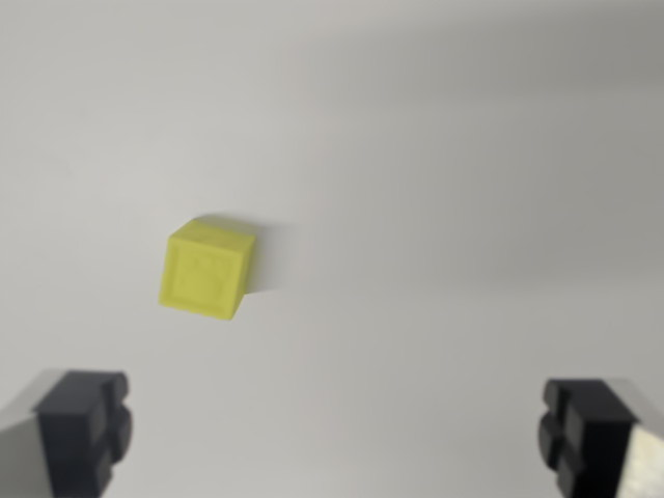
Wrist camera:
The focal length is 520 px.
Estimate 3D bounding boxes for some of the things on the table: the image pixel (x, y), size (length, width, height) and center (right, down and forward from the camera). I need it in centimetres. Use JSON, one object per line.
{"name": "yellow cube", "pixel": [206, 266], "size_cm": [5.8, 5.7, 5.2], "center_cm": [-9.1, 1.3, 40.6]}

